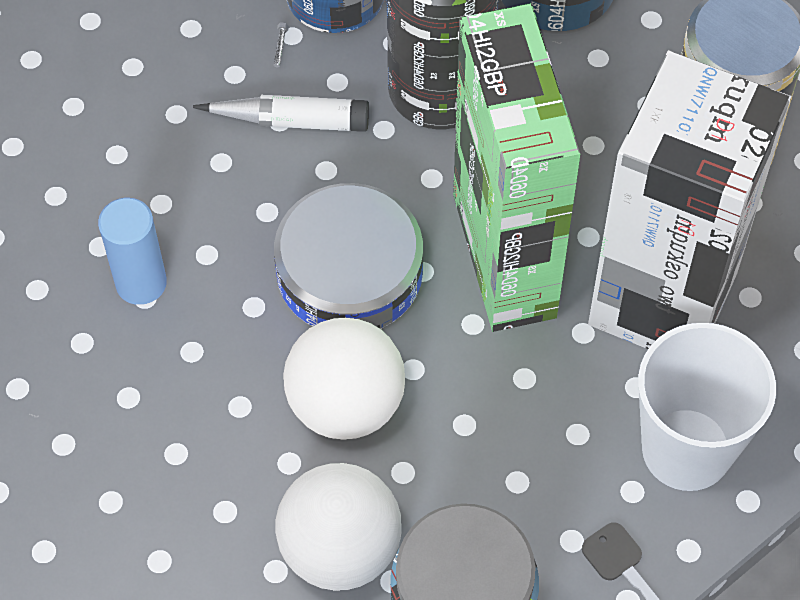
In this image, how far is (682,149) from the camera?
980 millimetres

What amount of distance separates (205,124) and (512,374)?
0.812 ft

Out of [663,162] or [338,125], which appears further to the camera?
[338,125]

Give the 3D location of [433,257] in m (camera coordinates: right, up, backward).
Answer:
(0.020, 0.025, -1.167)

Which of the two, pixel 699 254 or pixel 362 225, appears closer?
pixel 699 254

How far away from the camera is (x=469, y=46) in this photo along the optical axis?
1.018 metres

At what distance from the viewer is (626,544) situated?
1082mm

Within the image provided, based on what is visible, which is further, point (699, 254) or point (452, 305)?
point (452, 305)

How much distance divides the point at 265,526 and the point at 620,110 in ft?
1.114

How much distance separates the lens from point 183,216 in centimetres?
118.1

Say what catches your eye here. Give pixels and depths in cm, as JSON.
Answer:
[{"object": "bolt", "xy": [280, 42], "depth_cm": 123.2}, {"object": "box", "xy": [513, 165], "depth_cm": 98.4}]

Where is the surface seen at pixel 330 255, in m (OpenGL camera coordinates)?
(-0.039, 0.025, -1.128)

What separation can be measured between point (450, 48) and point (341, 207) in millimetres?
110

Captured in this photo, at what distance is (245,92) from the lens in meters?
1.221

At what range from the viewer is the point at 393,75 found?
1.180 m

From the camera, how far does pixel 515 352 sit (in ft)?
3.736

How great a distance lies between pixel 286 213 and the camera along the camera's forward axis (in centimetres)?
114.5
